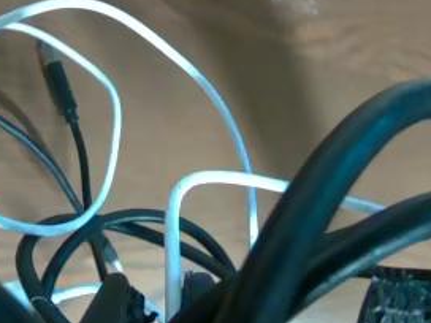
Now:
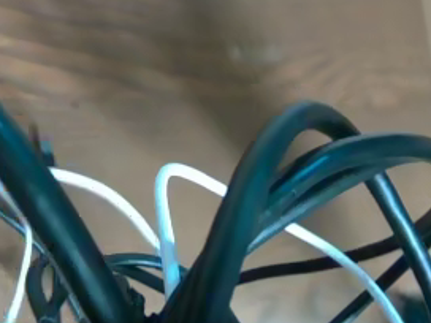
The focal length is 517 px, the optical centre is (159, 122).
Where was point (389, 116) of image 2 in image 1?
hidden
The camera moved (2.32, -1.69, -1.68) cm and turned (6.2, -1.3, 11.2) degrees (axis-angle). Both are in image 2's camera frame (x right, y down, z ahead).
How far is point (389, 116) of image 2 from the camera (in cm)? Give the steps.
Same point in image 1: hidden, so can't triangulate
Depth by eye ≈ 70.0 cm
